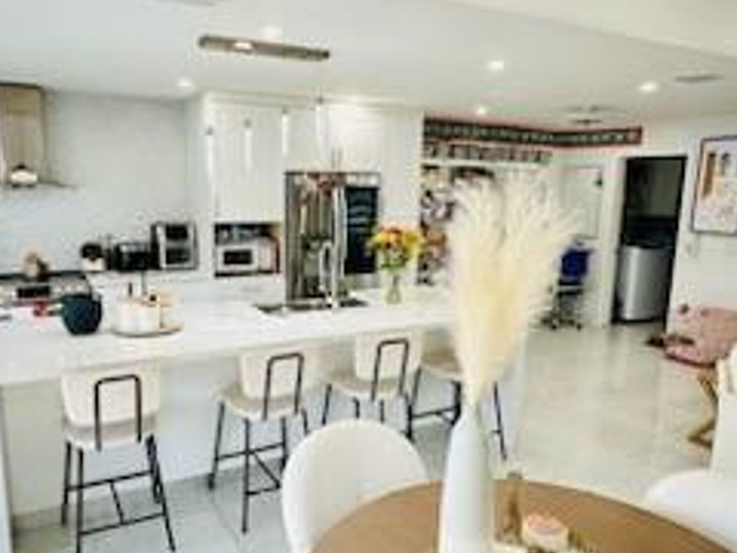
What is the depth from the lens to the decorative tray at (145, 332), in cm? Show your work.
Opposite edges: (109, 331), (180, 329)
Actual span parallel to the image plane ≈ 35.0 cm
Apparent span = √((180 − 109)² + (331 − 329)²) = 71 px
Focal length ≈ 580 px
Distance = focal length × actual span / apparent span = 580 × 35.0 / 71 = 285.9 cm
